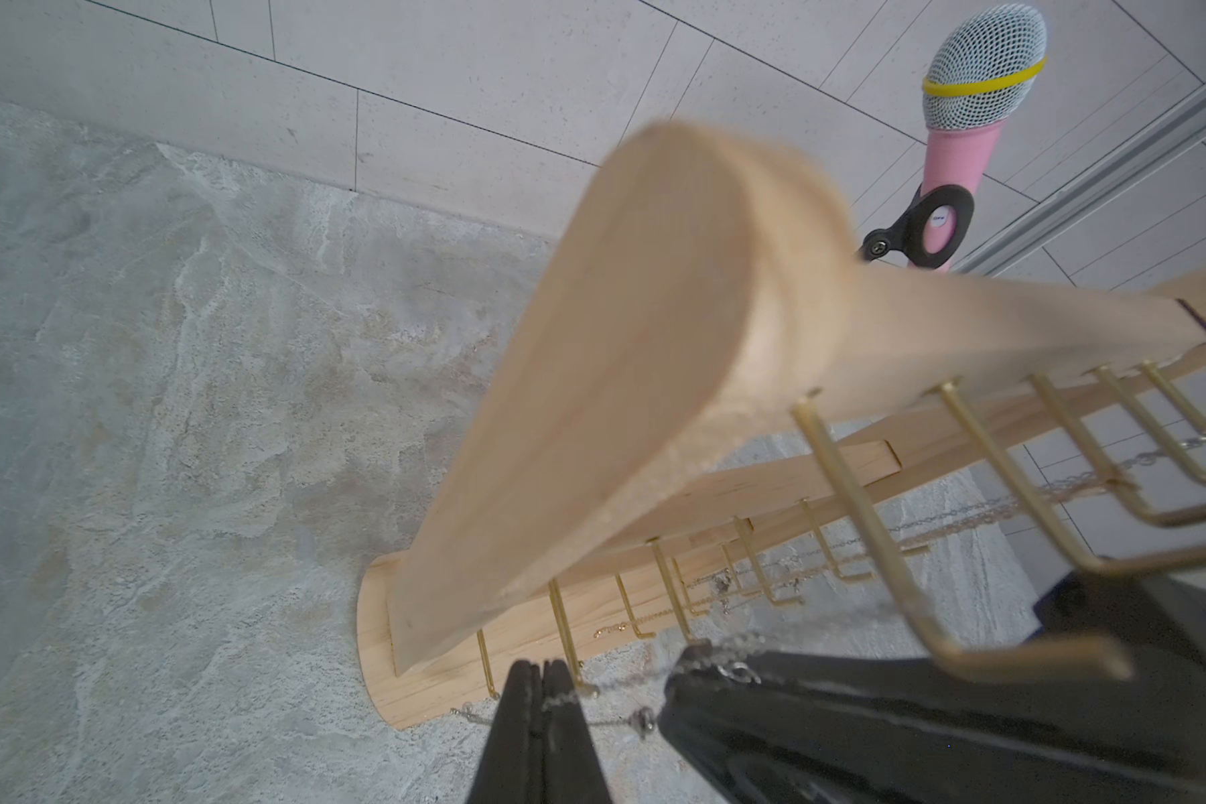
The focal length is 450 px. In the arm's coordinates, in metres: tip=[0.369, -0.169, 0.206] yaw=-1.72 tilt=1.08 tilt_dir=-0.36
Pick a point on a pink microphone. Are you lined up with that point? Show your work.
Pink microphone: at (989, 59)
Spot straight below the gripper: (418, 709)
Gap right in the picture ≈ 0.218 m
Gap up in the picture ≈ 0.270 m
Picture right, in the arm's axes = (cos(yaw), sin(yaw)) = (cos(-1.72), sin(-1.72)) = (-0.149, -0.989)
Picture up, in the arm's axes = (-sin(yaw), cos(yaw)) = (0.989, -0.149)
Move = gap right × picture right + gap up × picture up = 0.218 × (-0.149, -0.989) + 0.270 × (0.989, -0.149) = (0.235, -0.256) m
Goal = tip + move = (0.369, -0.169) + (0.235, -0.256) = (0.604, -0.425) m
Length of the move = √(0.235² + (-0.256)²) = 0.348 m
Lined up (within 0.02 m)? 0.348 ≥ 0.02, so no
